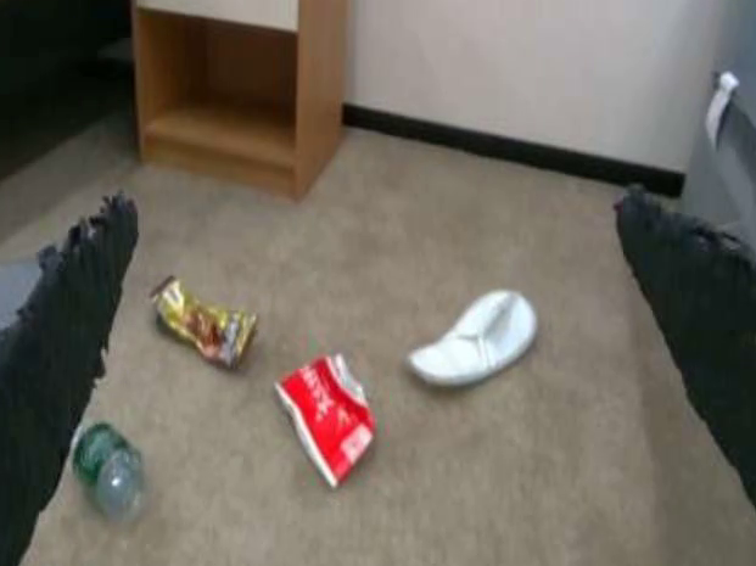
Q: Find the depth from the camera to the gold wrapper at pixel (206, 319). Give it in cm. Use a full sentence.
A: The z-distance from the camera to the gold wrapper at pixel (206, 319) is 92.2 cm.
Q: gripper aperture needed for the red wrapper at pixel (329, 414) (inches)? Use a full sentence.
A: The red wrapper at pixel (329, 414) has a width of 3.8 in.
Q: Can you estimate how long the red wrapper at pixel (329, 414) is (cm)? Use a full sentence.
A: The object referred to as the red wrapper at pixel (329, 414) is roughly 14.7 cm long.
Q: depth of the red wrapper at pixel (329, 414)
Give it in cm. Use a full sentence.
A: Seen from the camera, the red wrapper at pixel (329, 414) lies at a depth of 78.9 cm.
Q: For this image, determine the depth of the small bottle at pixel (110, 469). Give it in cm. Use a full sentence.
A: Relative to the camera, the small bottle at pixel (110, 469) sits at a depth of 66.0 cm.
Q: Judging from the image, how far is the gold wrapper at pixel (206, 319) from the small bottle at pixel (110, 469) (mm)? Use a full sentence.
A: The real-world distance between the gold wrapper at pixel (206, 319) and the small bottle at pixel (110, 469) is approximately 284 mm.
